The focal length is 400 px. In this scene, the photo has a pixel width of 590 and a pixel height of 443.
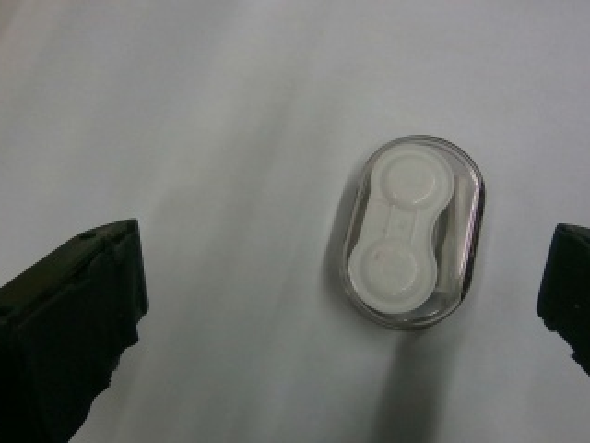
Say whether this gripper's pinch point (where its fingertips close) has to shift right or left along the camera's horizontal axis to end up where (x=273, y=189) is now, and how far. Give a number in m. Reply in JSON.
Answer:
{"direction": "left", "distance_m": 0.020}

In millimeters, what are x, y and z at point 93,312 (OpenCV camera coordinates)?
(-36, 16, 71)

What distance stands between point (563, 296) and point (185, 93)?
0.499ft

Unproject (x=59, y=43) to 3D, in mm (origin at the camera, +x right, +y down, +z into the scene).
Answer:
(-108, -82, 185)

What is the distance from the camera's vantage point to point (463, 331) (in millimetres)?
133

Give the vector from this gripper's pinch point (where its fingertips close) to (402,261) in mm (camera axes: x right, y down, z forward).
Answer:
(21, 5, 11)

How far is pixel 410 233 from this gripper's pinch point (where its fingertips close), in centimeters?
2.8

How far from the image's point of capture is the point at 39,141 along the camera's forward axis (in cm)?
17.2

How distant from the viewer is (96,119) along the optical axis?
0.563ft

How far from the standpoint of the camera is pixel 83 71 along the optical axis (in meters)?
0.179

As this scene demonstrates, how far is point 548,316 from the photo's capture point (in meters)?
0.087

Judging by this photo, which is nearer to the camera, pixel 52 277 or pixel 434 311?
pixel 52 277

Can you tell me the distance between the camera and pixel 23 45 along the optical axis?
18.7 cm

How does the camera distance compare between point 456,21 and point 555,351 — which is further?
point 456,21

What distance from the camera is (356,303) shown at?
0.126m

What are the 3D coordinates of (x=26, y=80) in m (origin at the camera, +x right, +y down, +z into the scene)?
(-0.120, -0.063, 0.181)

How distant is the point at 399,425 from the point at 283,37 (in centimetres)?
15.6

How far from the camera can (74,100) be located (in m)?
0.176

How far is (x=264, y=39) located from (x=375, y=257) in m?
0.109

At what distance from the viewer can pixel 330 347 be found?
13.6 cm

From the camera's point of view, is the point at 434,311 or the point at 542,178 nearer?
the point at 434,311

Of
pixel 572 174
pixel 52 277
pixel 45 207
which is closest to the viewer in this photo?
pixel 52 277

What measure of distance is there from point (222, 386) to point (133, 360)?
0.110 ft

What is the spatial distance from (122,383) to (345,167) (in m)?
0.112

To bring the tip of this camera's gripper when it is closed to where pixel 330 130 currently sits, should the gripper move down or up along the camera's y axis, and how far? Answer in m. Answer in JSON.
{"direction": "up", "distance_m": 0.044}

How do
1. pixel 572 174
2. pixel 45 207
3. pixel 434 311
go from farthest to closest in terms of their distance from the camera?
pixel 45 207
pixel 572 174
pixel 434 311

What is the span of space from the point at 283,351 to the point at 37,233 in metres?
0.108
